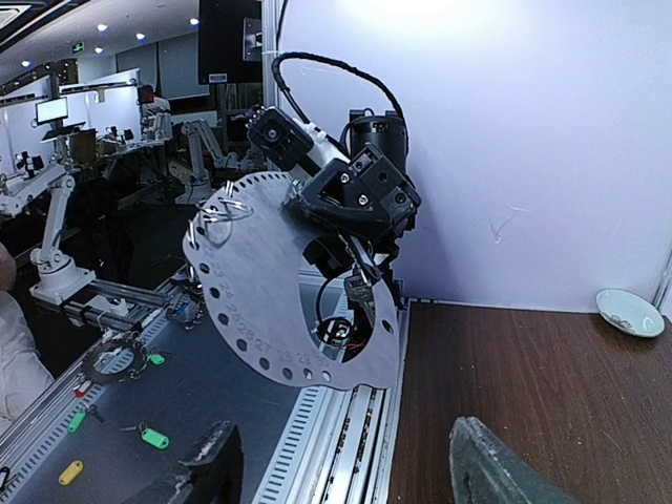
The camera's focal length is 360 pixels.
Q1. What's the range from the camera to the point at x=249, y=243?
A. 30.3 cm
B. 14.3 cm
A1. B

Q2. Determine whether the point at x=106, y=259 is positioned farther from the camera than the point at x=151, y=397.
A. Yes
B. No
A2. A

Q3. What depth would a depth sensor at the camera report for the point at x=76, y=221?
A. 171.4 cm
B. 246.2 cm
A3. A

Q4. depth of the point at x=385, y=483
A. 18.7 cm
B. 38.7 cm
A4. B

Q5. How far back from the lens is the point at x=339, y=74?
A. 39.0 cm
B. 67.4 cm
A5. B

